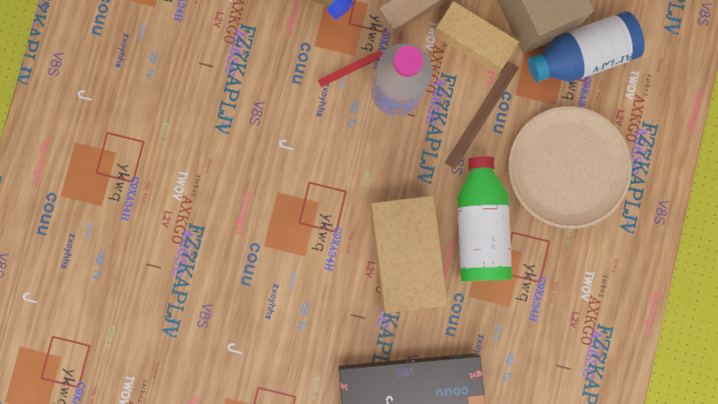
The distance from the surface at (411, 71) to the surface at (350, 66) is 16.0 cm.
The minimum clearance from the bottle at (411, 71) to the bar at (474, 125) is 6.4 cm.
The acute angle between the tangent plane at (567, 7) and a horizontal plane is 0°.
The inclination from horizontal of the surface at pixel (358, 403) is 0°.
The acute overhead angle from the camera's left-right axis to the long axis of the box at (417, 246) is 83°.
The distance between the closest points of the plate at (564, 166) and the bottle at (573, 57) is 2.9 cm.
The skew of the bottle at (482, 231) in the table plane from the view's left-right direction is 88°.
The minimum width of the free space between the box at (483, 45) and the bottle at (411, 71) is 5.3 cm.
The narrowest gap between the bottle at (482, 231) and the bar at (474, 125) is 1.6 cm.
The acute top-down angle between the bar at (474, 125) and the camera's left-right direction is 58°.
